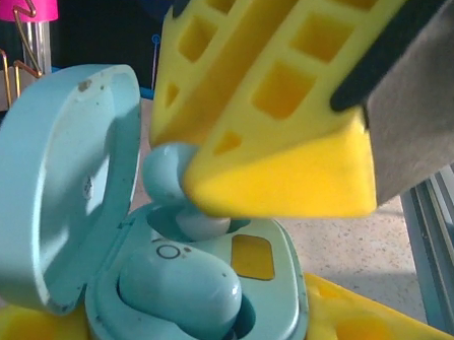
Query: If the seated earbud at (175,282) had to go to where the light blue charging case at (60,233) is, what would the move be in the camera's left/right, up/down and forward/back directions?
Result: 2.2 centimeters left, 0.5 centimeters up, 1.3 centimeters forward
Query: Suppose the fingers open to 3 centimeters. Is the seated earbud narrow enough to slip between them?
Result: yep
